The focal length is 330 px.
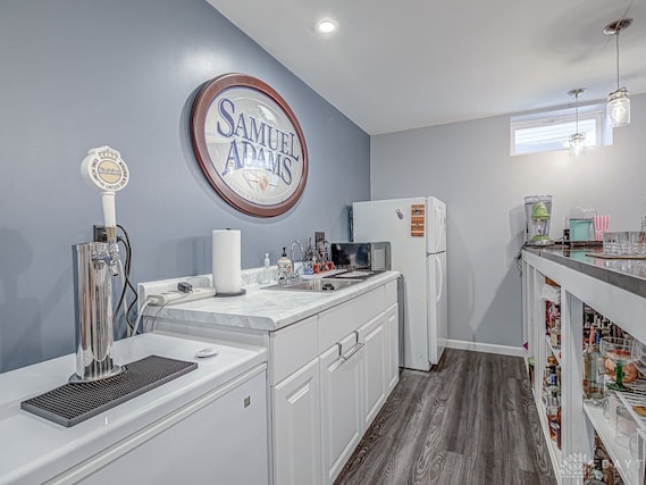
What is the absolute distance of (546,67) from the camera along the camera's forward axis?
2426mm

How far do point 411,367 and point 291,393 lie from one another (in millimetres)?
2086

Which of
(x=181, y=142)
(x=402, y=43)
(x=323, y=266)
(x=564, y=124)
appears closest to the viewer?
(x=181, y=142)

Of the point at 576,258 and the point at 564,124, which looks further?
the point at 564,124

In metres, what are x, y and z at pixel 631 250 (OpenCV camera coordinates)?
(1.21, 0.03, 1.29)

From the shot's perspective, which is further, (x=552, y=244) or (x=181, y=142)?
(x=552, y=244)

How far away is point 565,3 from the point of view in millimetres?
1749

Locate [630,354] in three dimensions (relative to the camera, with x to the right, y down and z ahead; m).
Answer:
(1.00, 0.36, 1.06)

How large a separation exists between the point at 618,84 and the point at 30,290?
396 cm

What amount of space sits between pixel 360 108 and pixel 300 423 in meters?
2.78

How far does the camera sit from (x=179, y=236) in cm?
159

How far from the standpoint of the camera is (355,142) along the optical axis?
3602 mm

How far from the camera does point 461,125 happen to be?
139 inches

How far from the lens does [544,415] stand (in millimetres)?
2034

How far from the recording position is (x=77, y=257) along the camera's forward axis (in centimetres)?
87

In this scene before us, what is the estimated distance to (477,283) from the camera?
3484 millimetres

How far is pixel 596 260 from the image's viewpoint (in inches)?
44.0

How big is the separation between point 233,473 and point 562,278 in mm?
1442

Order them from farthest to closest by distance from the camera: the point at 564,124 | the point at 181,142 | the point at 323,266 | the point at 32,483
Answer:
the point at 564,124
the point at 323,266
the point at 181,142
the point at 32,483

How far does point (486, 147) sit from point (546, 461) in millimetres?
2780

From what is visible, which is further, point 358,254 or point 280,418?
point 358,254

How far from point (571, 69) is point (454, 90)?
2.69 ft

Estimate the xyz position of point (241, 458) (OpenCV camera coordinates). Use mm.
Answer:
(-240, 634, 988)
